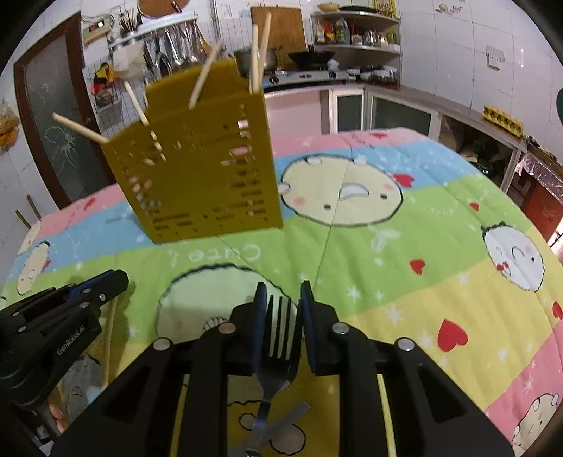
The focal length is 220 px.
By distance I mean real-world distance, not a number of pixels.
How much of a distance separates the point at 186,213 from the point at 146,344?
0.412 feet

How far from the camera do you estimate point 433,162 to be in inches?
10.03

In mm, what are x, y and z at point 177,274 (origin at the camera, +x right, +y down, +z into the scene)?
(-95, 39, 177)

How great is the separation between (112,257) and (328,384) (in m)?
0.26

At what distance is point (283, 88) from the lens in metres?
0.97

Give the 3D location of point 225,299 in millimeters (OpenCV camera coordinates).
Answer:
(-44, 52, 156)

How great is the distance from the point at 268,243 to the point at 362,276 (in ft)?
0.29

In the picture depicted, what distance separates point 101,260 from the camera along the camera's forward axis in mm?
199

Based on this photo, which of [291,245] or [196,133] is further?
[291,245]

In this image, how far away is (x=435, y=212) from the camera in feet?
0.61

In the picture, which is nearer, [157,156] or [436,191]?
[157,156]

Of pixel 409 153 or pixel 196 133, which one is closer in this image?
pixel 196 133

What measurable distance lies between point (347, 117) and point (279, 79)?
54.1 cm

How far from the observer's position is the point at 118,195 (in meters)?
0.30

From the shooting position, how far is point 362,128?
1.36 m

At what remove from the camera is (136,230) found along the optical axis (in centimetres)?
23.2

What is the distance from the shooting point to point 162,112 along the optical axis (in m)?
0.18

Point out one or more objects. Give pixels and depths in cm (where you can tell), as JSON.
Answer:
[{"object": "stove counter", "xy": [306, 77], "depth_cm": 101.1}, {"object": "cartoon-print tablecloth", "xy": [404, 266], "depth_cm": 15.2}, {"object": "dark door", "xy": [52, 116]}]
